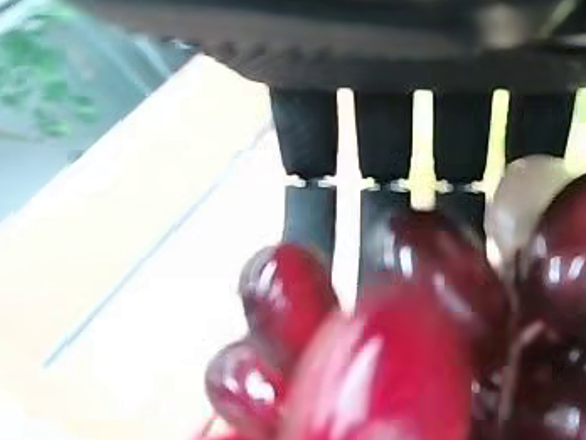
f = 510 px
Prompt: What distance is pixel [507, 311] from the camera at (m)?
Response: 0.079

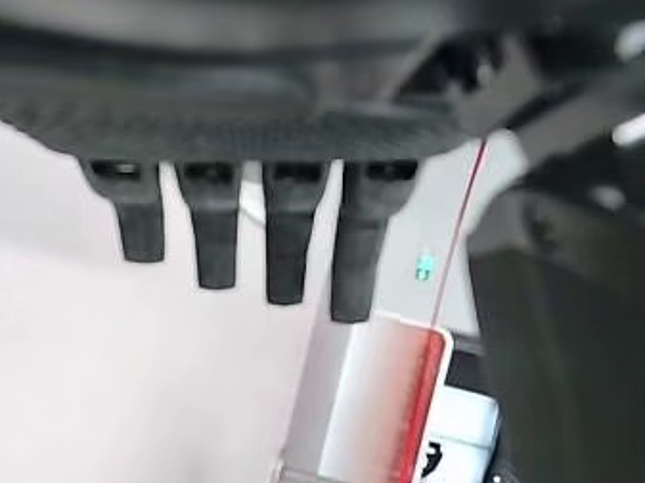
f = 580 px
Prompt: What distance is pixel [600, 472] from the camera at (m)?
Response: 0.073

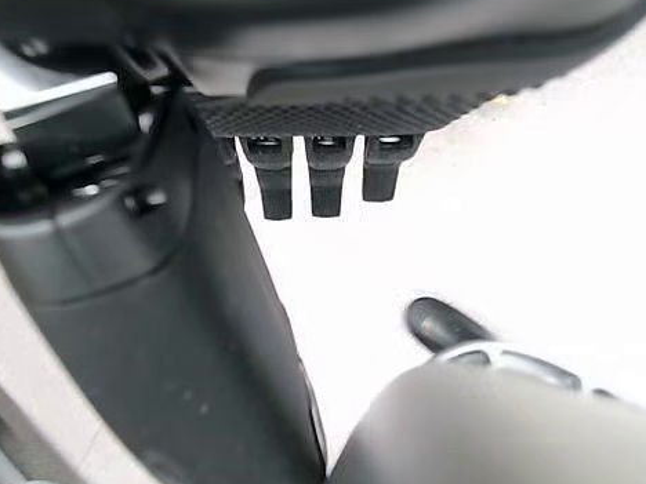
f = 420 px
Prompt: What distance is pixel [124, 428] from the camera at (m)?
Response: 0.073

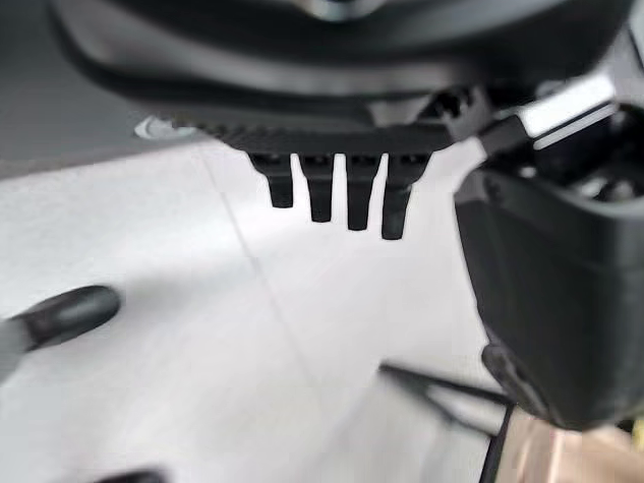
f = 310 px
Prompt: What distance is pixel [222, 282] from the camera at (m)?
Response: 0.571

